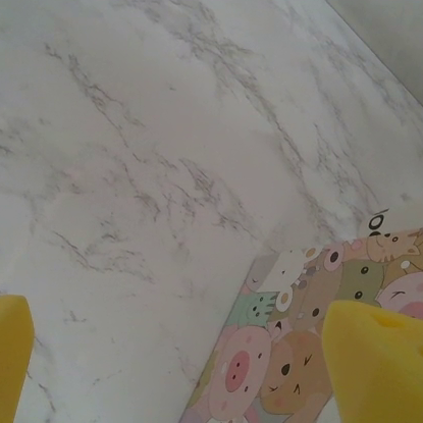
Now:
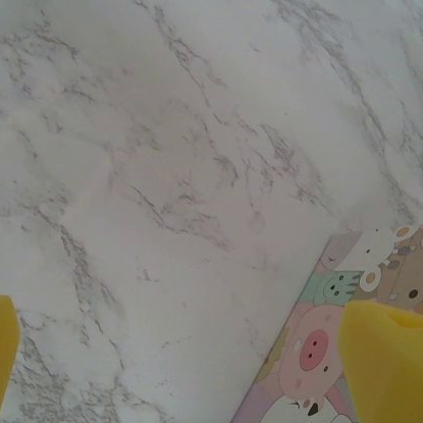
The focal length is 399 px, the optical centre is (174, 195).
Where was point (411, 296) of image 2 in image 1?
[314, 314]
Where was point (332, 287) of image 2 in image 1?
[254, 309]
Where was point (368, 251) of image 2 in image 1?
[283, 272]
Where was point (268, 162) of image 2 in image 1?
[189, 194]
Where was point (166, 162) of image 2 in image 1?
[87, 205]
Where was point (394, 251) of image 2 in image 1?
[304, 271]
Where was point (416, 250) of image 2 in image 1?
[320, 269]
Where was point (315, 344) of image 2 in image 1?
[238, 365]
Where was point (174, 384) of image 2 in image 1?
[107, 419]
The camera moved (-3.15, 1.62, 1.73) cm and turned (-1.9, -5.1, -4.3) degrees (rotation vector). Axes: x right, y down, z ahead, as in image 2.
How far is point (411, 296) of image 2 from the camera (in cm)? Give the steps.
Match in image 1: (314, 314)
Lens distortion: small
With the camera's turn undone = (314, 314) rotated by (1.9, 5.1, 4.3) degrees = (344, 315)
Disparity in x = 344 - 411 = -67 px
Pixels from centre = 344 - 174 = 170 px
Depth = (focal length × move right - pixels from centre × move ahead) / disparity = (399 × (-3.15) - 170 × 1.73) / (-67) = (-1256.85 - 294.1) / (-67) = -1550.95 / (-67) = 23.1 cm
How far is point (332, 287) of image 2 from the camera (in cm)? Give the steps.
Match in image 1: (254, 309)
Lens distortion: small
With the camera's turn undone = (254, 309) rotated by (1.9, 5.1, 4.3) degrees = (282, 304)
Disparity in x = 282 - 332 = -50 px
Pixels from centre = 282 - 174 = 108 px
Depth = (focal length × move right - pixels from centre × move ahead) / disparity = (399 × (-3.15) - 108 × 1.73) / (-50) = (-1256.85 - 186.84) / (-50) = -1443.69 / (-50) = 28.9 cm
